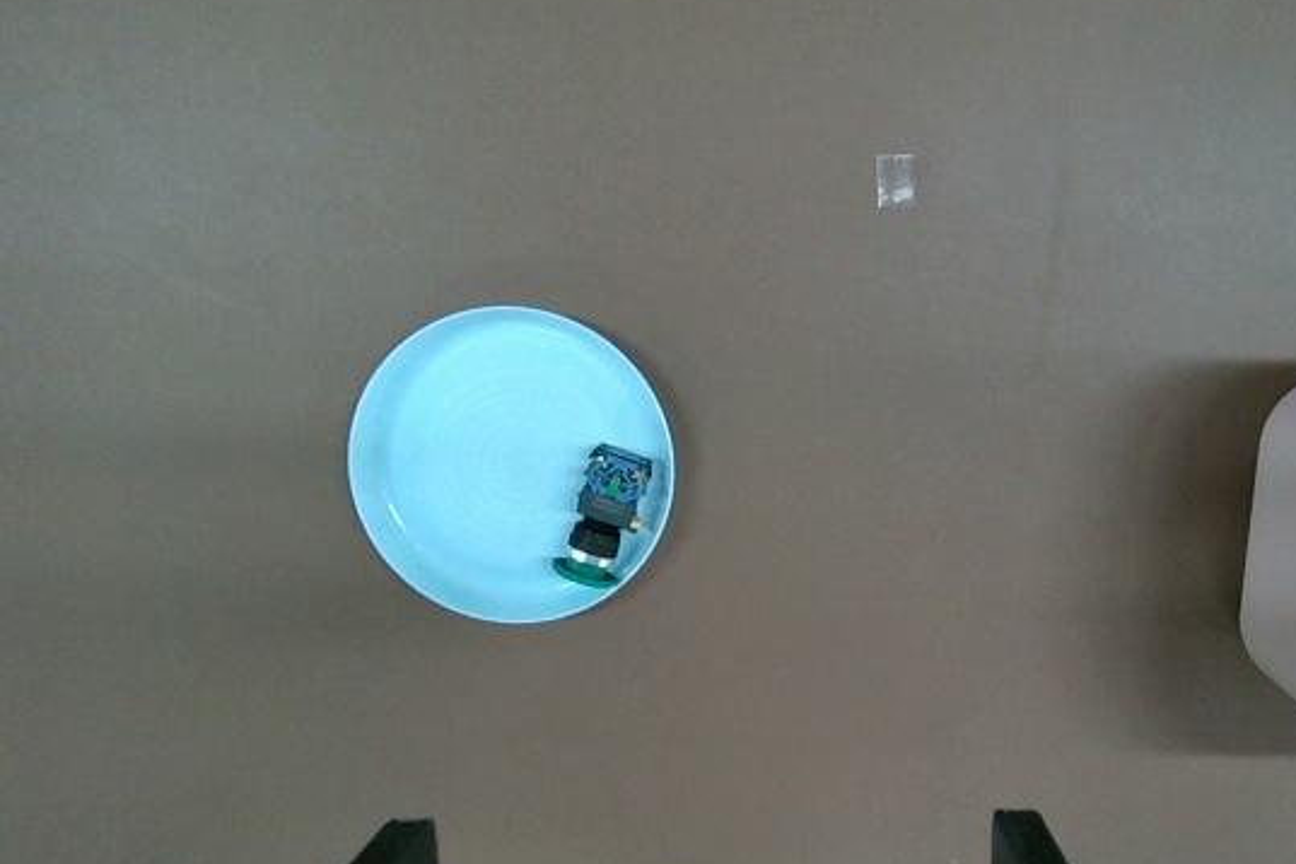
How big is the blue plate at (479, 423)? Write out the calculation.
True size ≈ 18.4 cm
Edge pixels: (348, 464), (672, 464)
Apparent size = 672 - 348 = 324 px
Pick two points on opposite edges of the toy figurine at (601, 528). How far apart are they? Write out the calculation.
True size ≈ 8.2 cm
Edge pixels: (583, 582), (629, 452)
Apparent size = √((629 - 583)² + (582 - 452)²) = 138 px
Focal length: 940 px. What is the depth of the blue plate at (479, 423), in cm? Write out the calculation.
Distance from the camera = focal length × true size / apparent size = 940 × 18.4 / 324 = 53.4 cm
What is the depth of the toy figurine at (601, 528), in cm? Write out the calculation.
Distance from the camera = focal length × true size / apparent size = 940 × 8.2 / 138 = 55.9 cm
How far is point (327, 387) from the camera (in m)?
0.539
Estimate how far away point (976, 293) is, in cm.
54.7
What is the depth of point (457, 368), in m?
0.539
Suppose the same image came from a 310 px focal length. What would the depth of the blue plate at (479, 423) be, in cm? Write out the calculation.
Distance from the camera = focal length × true size / apparent size = 310 × 18.4 / 324 = 17.6 cm
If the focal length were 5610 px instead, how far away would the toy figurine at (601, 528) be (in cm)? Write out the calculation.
Distance from the camera = focal length × true size / apparent size = 5610 × 8.2 / 138 = 333.3 cm
